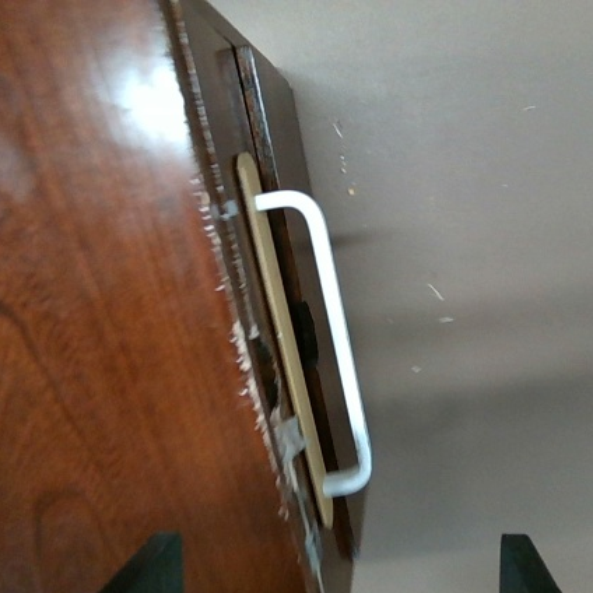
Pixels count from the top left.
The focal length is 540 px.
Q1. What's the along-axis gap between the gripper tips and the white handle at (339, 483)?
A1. Roughly 123 mm.

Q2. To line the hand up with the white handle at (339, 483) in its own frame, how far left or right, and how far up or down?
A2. Left: 10 mm and down: 24 mm.

